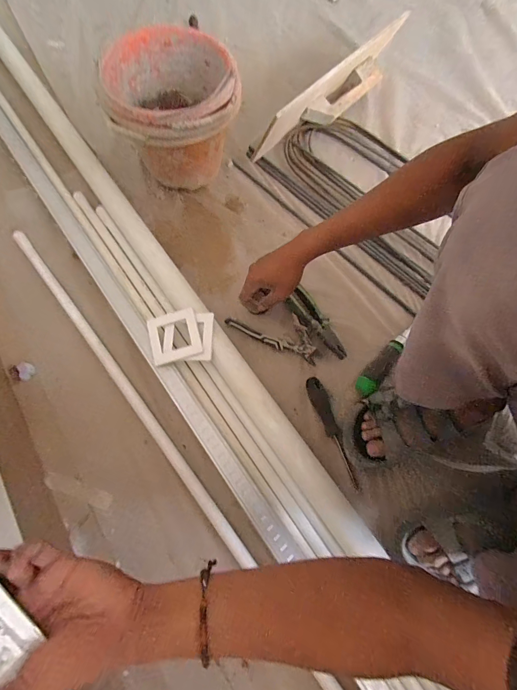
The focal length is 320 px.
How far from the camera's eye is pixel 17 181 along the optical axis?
712 millimetres

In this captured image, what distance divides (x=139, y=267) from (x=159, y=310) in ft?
0.360

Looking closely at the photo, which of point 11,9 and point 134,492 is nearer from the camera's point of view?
point 134,492

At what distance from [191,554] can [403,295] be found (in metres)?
0.606

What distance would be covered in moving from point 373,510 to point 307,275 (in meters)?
0.433

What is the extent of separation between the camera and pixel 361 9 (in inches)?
38.43

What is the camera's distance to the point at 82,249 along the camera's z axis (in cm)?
63.2

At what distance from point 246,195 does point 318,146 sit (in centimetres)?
21.8

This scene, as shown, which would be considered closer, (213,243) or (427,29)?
(213,243)

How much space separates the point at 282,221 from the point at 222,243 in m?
0.141

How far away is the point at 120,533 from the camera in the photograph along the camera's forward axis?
499 mm

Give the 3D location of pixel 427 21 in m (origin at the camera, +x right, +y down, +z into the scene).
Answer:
(0.520, -0.995, 0.972)

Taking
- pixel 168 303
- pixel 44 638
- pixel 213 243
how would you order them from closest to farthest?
1. pixel 44 638
2. pixel 168 303
3. pixel 213 243

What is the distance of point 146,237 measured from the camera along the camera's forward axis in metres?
0.645

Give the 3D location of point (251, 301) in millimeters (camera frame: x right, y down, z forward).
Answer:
(-12, -74, 540)

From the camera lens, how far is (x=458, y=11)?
0.965 m

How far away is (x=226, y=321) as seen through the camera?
0.619 metres

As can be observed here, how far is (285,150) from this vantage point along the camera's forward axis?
75.6 cm

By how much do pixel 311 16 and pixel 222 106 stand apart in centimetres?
77.2

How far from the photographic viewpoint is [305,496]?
49.4 centimetres

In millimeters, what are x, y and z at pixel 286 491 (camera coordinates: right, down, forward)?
(44, 233, 501)

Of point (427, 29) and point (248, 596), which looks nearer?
point (248, 596)

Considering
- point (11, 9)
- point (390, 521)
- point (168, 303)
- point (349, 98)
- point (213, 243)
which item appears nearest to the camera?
point (390, 521)
